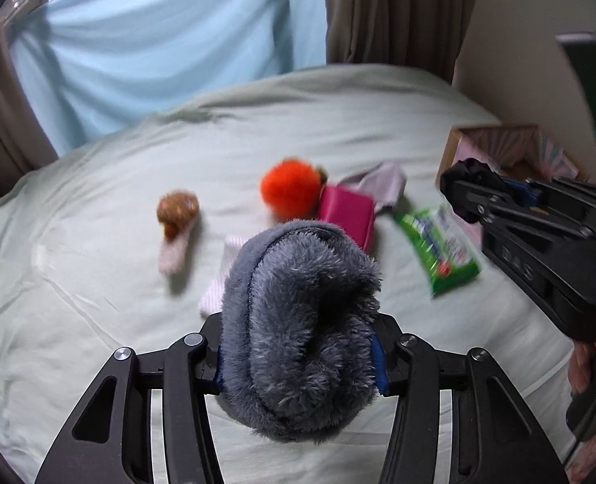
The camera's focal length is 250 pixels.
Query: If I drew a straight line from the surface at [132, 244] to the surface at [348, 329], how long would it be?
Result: about 34.5 centimetres
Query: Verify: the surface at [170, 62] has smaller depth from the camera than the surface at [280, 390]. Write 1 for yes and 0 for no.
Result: 0
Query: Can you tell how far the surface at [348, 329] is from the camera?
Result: about 8.2 centimetres
